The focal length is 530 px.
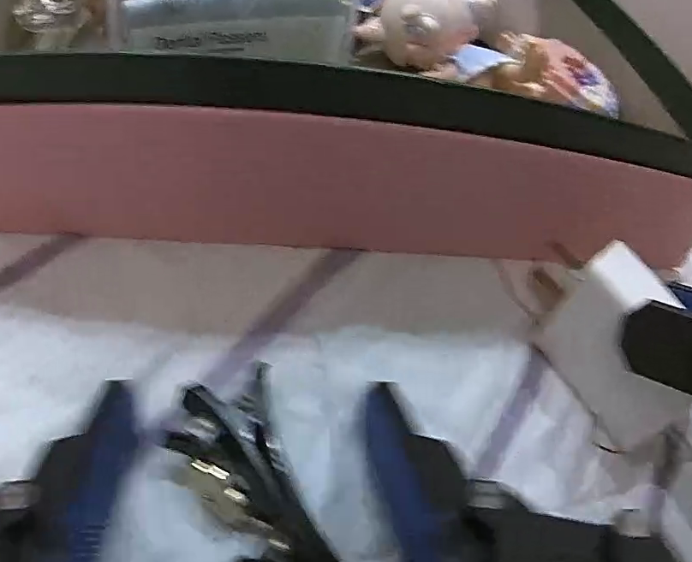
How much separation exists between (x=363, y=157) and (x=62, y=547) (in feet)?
0.35

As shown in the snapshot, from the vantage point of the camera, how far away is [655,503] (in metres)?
0.13

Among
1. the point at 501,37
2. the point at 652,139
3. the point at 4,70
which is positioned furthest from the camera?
the point at 501,37

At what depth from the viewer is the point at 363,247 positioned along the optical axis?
0.16 metres

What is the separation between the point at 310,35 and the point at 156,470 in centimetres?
15.0

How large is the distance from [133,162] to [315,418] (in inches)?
3.02

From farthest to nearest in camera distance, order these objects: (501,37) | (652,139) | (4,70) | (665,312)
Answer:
(501,37) > (652,139) > (665,312) > (4,70)

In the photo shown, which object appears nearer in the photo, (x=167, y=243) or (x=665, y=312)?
(x=665, y=312)

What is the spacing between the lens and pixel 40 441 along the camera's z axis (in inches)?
3.99

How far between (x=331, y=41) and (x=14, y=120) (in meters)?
0.12

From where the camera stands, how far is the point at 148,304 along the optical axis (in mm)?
130

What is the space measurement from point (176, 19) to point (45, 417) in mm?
126

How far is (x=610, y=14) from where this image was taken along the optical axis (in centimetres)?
22.0

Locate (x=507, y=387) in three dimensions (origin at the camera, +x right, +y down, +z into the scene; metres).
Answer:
(0.047, 0.030, 0.144)

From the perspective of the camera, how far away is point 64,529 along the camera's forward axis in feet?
0.21

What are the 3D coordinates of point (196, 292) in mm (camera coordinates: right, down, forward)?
(-39, 3, 136)

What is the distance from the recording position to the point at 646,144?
0.14 meters

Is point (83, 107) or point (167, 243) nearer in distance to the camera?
point (83, 107)

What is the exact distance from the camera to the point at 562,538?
7.5 centimetres

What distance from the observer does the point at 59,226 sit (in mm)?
132

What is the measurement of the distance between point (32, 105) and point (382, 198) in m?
0.09

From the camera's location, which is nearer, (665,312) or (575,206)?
(665,312)

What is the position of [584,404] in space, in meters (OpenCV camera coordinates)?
(0.074, 0.037, 0.148)
